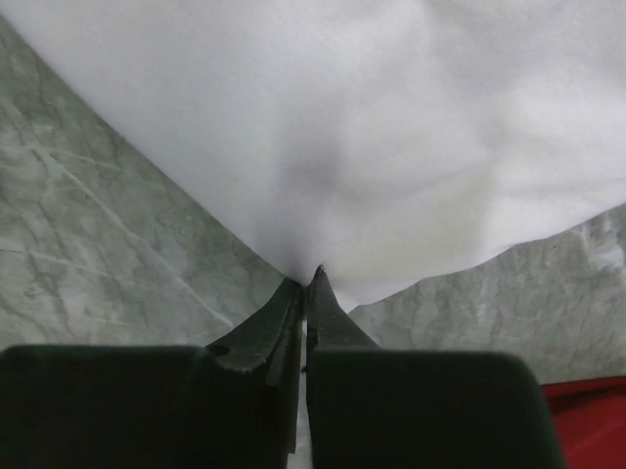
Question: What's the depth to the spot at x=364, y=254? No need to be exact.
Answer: Its depth is about 6 inches.

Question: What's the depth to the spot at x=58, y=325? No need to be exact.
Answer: Its depth is about 6 inches.

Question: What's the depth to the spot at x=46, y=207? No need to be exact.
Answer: Its depth is about 5 inches.

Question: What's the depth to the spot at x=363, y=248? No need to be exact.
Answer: Its depth is about 6 inches.

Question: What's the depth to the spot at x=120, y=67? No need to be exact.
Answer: Its depth is about 4 inches.

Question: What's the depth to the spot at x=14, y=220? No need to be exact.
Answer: Its depth is about 5 inches.

